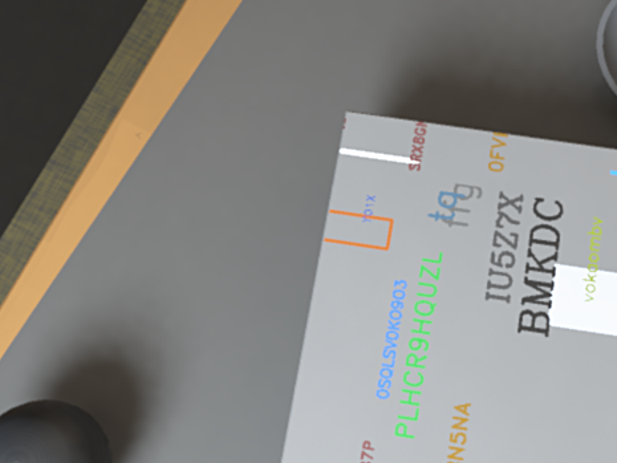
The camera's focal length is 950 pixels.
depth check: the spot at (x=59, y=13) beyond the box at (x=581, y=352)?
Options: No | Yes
Yes

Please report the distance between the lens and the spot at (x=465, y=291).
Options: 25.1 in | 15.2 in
15.2 in

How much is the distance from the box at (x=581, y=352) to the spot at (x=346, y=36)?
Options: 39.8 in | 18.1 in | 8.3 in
8.3 in

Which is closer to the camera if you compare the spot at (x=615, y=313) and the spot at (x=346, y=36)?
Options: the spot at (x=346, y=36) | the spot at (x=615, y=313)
the spot at (x=615, y=313)

